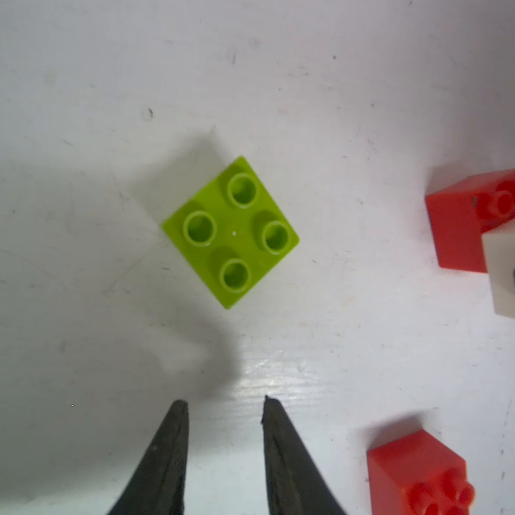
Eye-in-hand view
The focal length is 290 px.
From the lens, the lime green lego brick at pixel (230,231) is about three inches away.
